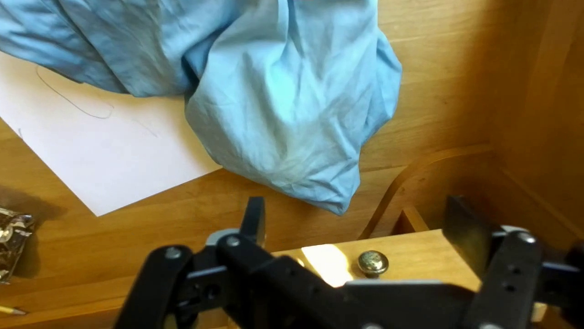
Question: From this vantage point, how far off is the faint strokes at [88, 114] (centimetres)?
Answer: It's about 35.1 cm away.

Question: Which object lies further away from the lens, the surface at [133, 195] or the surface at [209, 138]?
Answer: The surface at [133, 195], I'd say.

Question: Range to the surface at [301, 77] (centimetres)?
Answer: Estimated at 25.9 cm.

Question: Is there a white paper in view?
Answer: Yep

